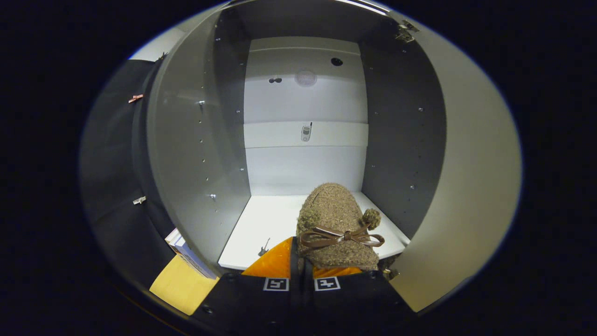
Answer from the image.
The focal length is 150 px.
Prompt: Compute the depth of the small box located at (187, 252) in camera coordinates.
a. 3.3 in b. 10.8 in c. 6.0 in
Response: b. 10.8 in

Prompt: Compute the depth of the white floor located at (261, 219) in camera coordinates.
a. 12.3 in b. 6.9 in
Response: a. 12.3 in

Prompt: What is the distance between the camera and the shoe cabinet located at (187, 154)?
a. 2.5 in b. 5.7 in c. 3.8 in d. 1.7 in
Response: b. 5.7 in

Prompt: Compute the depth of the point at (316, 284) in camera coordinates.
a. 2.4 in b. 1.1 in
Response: a. 2.4 in

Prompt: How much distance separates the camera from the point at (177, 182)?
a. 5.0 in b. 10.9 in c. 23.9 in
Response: a. 5.0 in

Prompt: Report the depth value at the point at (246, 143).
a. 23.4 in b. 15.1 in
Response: b. 15.1 in

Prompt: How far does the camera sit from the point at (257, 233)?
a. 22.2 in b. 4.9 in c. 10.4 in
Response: c. 10.4 in

